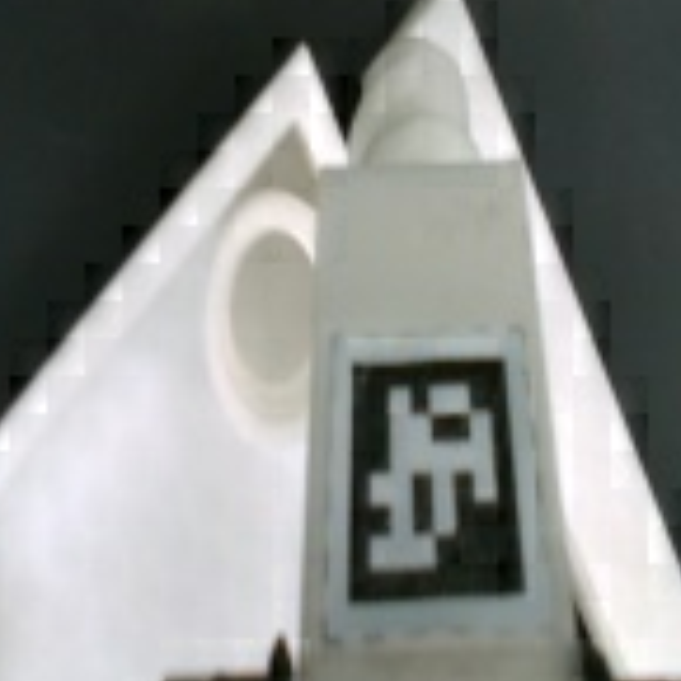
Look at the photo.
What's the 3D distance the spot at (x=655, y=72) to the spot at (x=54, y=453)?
6.8 inches.
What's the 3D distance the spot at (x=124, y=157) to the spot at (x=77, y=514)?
2.0 inches.
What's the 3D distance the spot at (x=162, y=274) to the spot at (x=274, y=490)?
2.0 inches.
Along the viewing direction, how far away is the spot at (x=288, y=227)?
6.5 inches.
